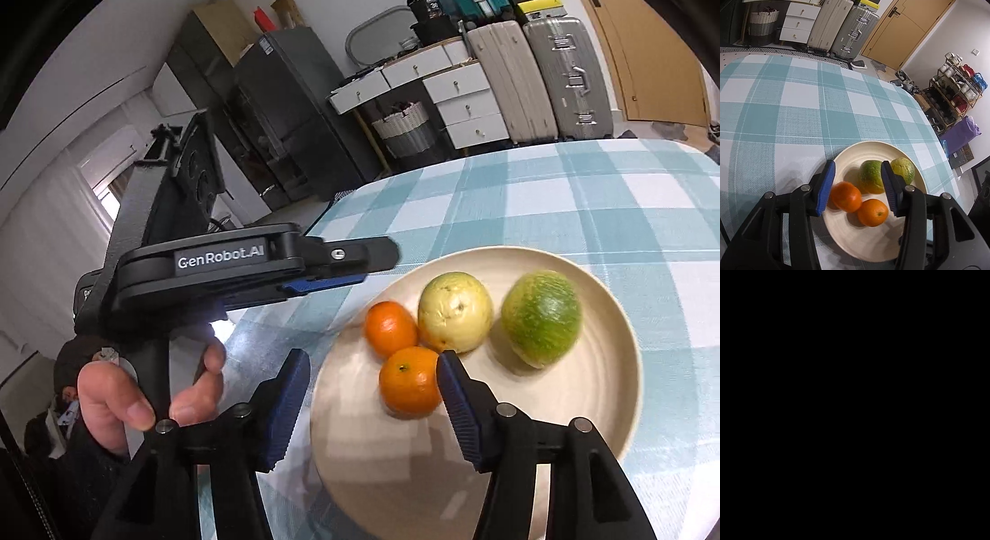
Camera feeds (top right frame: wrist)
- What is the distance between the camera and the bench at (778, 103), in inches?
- The bench at (778, 103) sits 7.7 in from the camera.
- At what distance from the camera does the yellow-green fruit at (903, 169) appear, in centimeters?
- The distance from the camera to the yellow-green fruit at (903, 169) is 18.1 cm.
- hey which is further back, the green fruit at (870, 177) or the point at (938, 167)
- Of the two, the green fruit at (870, 177) and the point at (938, 167), the farther is the point at (938, 167).
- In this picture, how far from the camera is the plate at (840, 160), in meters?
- Relative to the camera, the plate at (840, 160) sits at a depth of 0.172 m.
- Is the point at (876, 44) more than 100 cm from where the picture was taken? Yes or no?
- yes
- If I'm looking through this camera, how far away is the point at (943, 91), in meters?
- The distance from the camera to the point at (943, 91) is 1.297 m.
